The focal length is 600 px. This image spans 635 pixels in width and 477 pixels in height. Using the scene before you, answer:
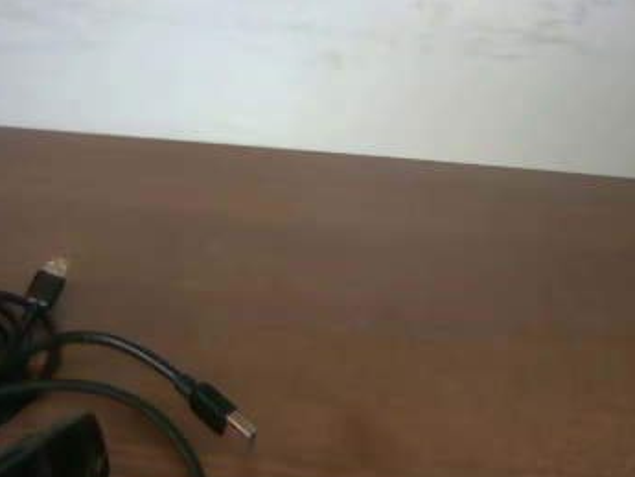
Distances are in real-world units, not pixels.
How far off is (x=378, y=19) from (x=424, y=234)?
0.215 m

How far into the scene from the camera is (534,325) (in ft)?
1.260

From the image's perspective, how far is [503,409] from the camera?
322 mm

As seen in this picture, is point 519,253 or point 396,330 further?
point 519,253

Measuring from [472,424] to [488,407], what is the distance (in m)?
0.017

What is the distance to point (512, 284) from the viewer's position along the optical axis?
0.425 m

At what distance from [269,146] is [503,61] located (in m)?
0.253

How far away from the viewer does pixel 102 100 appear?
648 millimetres

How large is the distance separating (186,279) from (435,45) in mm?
317

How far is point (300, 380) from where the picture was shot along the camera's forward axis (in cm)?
34.6

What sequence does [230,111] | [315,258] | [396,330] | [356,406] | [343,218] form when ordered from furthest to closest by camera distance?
[230,111]
[343,218]
[315,258]
[396,330]
[356,406]

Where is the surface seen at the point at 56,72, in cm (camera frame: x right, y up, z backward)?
(-26.1, 16.8, -64.2)

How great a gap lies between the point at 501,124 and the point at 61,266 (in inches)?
16.15

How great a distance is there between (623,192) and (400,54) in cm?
25.8

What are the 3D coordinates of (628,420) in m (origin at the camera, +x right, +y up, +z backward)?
(0.172, -0.101, -0.311)

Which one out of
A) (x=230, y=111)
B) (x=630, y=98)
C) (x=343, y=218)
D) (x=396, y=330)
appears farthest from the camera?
(x=230, y=111)

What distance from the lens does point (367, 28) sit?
0.562 m

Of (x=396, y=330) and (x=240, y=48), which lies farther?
(x=240, y=48)

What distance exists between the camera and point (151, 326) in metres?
0.390

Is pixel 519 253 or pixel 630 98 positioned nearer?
pixel 519 253

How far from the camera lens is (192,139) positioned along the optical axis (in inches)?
25.73

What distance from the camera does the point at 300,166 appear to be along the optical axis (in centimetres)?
60.3

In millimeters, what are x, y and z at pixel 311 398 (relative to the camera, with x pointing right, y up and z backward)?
(-2, -88, -334)
